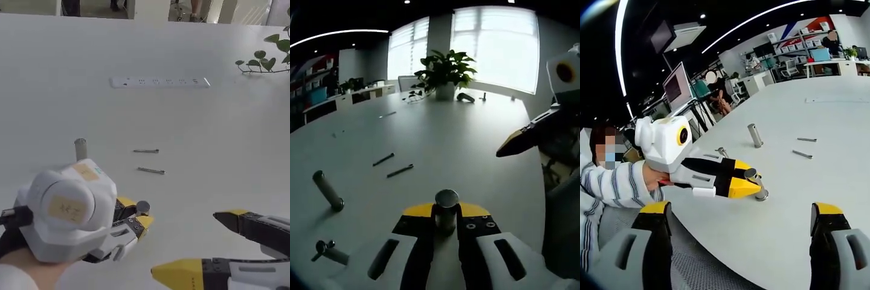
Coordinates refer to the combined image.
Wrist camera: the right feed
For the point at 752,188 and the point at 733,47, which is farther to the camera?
the point at 733,47

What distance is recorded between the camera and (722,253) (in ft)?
0.474

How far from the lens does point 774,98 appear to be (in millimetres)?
636

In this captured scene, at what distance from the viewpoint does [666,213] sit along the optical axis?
110mm

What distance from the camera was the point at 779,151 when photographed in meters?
0.284

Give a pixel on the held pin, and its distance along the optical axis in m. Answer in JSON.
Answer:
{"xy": [754, 182], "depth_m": 0.177}

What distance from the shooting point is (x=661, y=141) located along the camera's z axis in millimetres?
151

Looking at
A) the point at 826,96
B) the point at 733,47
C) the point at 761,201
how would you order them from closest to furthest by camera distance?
1. the point at 761,201
2. the point at 826,96
3. the point at 733,47

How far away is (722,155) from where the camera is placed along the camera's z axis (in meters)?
0.290

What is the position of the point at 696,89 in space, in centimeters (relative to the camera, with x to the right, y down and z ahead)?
(-45.4, -86.1, 181.8)

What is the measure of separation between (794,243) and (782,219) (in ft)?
0.150

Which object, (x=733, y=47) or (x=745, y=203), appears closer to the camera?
(x=745, y=203)

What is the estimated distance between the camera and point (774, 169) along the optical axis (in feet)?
0.805

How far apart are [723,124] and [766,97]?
326mm

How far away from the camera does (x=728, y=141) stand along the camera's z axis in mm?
452

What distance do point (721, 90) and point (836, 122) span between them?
2.211m

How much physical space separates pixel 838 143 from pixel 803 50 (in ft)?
17.610

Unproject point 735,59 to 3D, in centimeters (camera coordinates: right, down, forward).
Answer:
(43.7, -397.9, 498.9)
